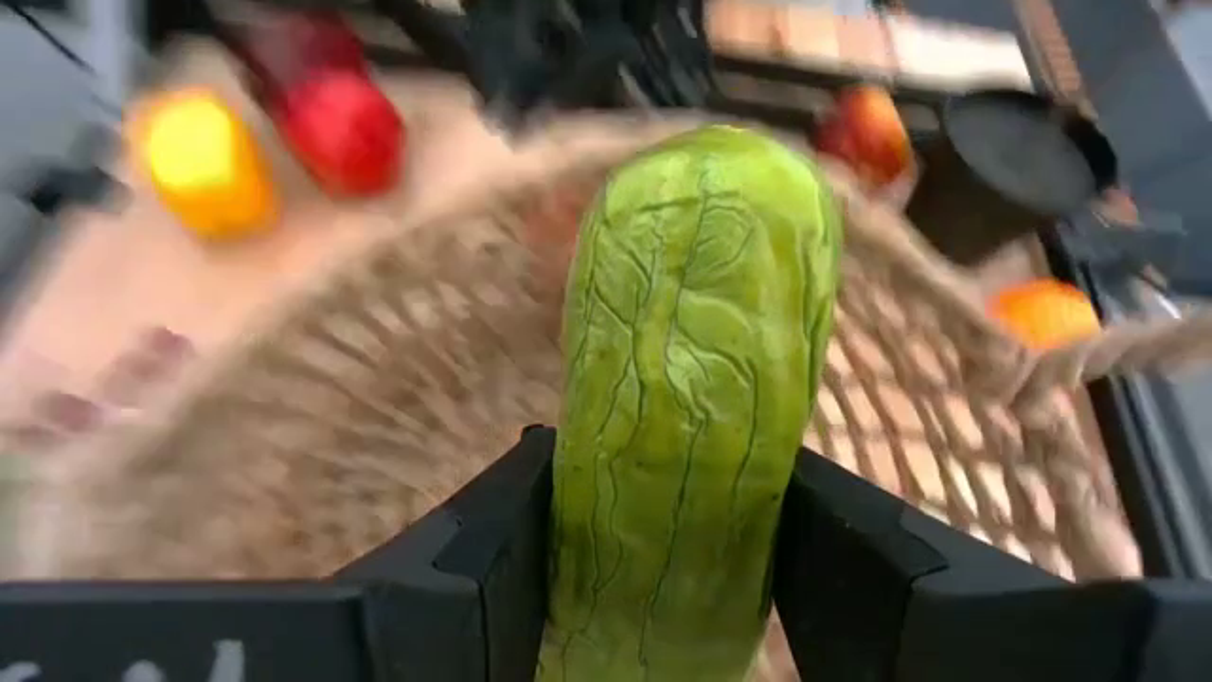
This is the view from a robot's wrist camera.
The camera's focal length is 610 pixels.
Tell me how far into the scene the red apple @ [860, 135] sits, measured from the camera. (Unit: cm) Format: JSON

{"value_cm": 44}

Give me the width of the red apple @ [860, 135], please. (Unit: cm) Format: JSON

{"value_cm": 7}

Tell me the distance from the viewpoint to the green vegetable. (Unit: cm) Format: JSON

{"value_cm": 8}

